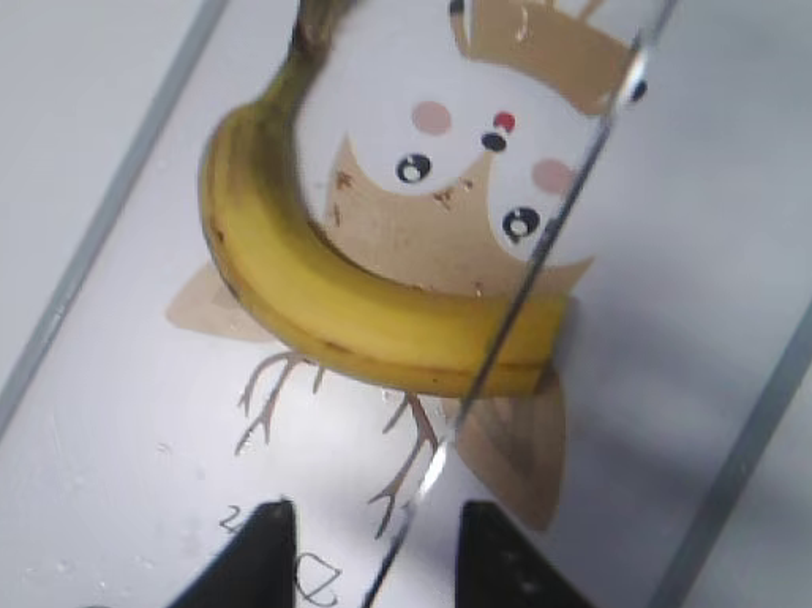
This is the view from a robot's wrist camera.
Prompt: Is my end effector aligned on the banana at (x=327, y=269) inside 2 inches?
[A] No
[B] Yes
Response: [B]

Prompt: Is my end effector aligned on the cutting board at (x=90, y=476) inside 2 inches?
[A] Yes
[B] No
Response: [B]

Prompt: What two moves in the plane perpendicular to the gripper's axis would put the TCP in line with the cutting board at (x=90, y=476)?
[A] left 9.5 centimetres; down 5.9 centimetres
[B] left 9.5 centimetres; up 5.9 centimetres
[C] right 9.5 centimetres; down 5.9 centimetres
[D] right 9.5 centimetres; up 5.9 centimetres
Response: [A]

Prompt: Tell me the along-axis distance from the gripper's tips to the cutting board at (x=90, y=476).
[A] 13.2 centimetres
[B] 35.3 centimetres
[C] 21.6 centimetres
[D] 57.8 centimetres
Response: [A]

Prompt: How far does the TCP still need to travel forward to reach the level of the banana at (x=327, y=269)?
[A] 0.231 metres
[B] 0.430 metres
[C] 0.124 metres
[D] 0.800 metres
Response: [C]

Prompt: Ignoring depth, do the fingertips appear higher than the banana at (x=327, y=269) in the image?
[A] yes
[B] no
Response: [B]

